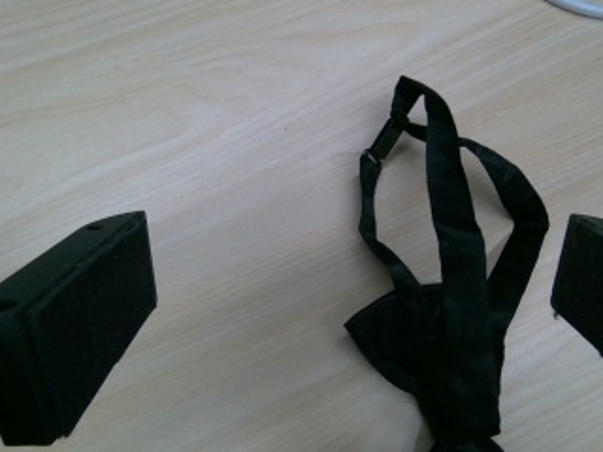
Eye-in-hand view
farther one between point (308, 398) and point (481, 81) - Point (481, 81)
farther one between point (507, 358) and point (519, 38) - Point (519, 38)
farther one between point (364, 31) and point (144, 371) - Point (364, 31)
spatial distance the small metal clasp seen at (370, 157) to point (330, 232) - 0.037 meters
the small metal clasp seen at (370, 157) depth - 0.178 meters
point (330, 232) depth value - 0.180 meters
point (519, 38) to point (144, 371) dist - 0.235 meters
